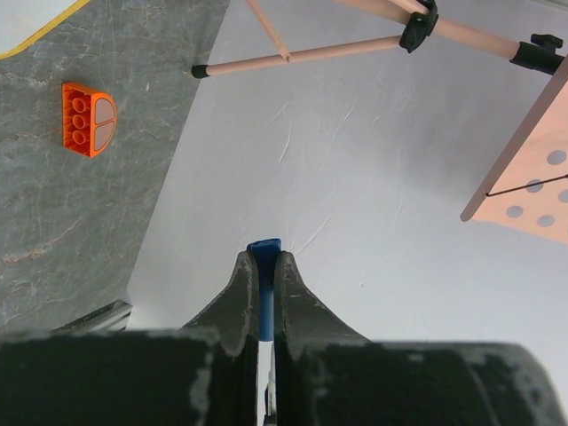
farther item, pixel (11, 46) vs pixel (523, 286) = Pixel (523, 286).
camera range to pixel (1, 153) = 30.1 cm.
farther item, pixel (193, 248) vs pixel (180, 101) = Pixel (193, 248).
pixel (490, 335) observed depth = 61.0 cm.
